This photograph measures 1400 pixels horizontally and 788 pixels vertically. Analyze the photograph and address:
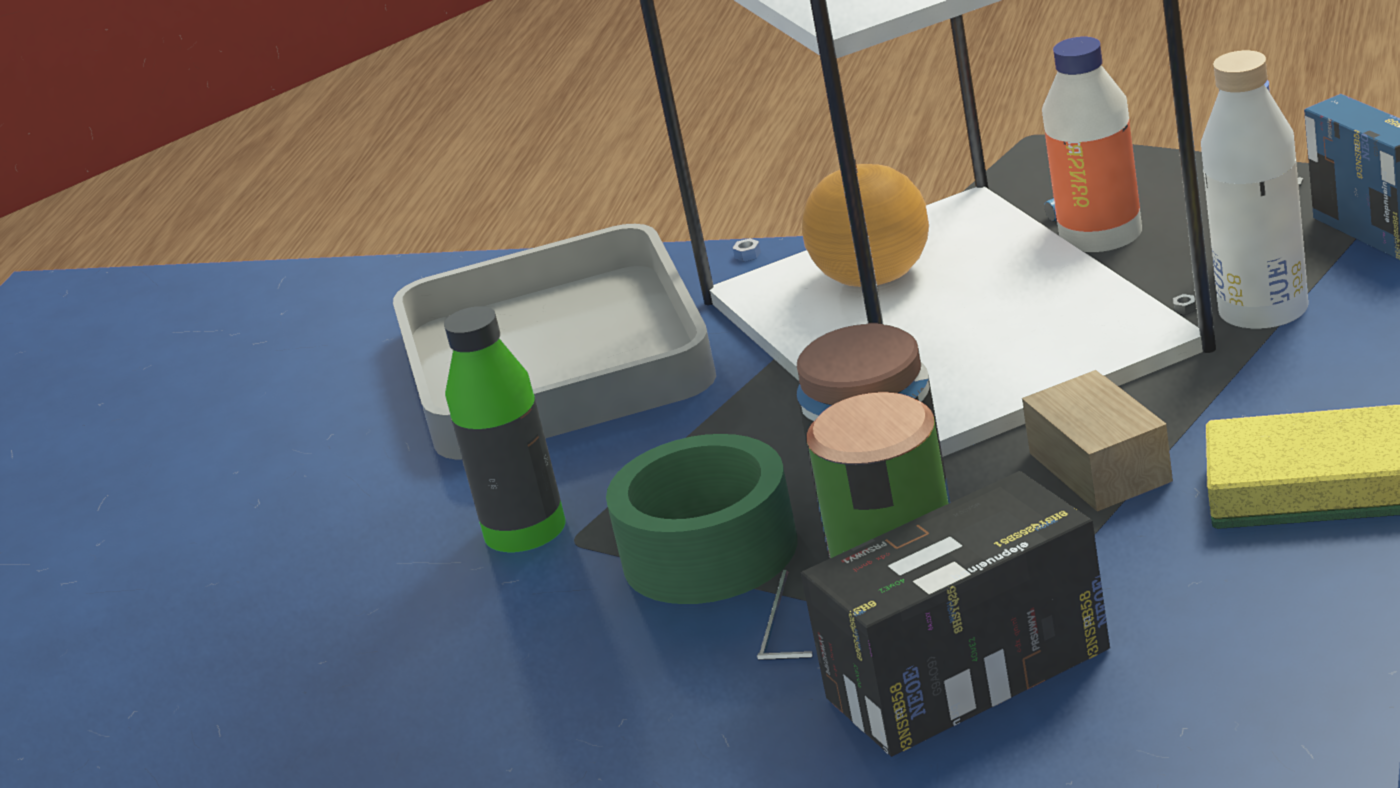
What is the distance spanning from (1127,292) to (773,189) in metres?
2.465

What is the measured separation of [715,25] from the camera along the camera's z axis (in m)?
4.747

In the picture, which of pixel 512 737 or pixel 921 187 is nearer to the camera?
pixel 512 737

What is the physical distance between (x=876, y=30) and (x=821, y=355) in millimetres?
176

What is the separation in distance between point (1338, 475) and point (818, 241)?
416mm

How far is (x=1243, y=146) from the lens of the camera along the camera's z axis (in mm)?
1560

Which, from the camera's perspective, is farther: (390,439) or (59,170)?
(59,170)

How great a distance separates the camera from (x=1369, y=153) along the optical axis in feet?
5.383

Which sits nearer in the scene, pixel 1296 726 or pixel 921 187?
pixel 1296 726

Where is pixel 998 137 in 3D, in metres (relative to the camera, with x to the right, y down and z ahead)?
(0.461, -0.396, 4.120)

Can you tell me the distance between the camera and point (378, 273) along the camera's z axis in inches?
75.64

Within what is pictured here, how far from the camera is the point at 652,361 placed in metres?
1.658

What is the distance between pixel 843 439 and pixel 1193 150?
1.065 ft

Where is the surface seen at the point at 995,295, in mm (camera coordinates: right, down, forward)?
(188, -62, 1692)

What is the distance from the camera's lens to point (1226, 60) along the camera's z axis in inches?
61.53

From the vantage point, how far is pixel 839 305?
1720 mm

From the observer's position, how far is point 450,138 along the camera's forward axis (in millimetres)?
4528
